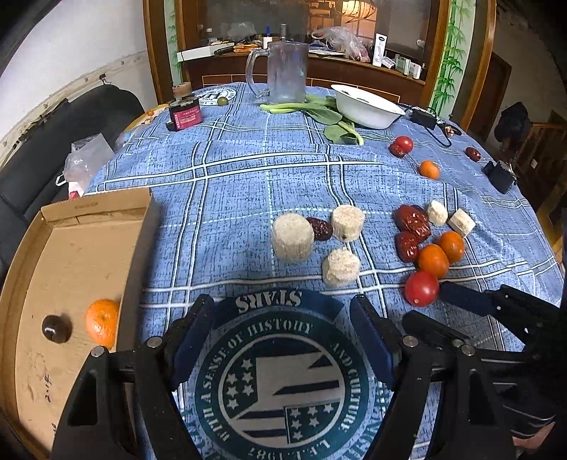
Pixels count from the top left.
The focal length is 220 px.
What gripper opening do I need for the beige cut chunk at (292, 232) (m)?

~0.032 metres

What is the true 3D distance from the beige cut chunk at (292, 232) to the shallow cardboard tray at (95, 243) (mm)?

~209 millimetres

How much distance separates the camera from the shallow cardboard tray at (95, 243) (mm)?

~170 millimetres

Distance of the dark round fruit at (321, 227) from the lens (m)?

~0.182 metres

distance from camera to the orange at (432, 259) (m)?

~0.156 metres

